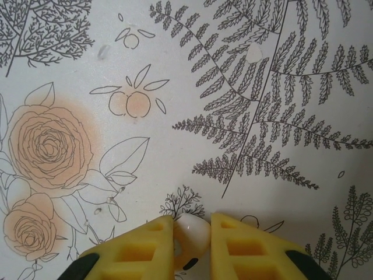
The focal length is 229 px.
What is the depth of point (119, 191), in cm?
9.7
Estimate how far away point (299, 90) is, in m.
0.085
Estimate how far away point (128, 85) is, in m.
0.090
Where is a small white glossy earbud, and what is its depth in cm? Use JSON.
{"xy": [193, 233], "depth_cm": 8.5}
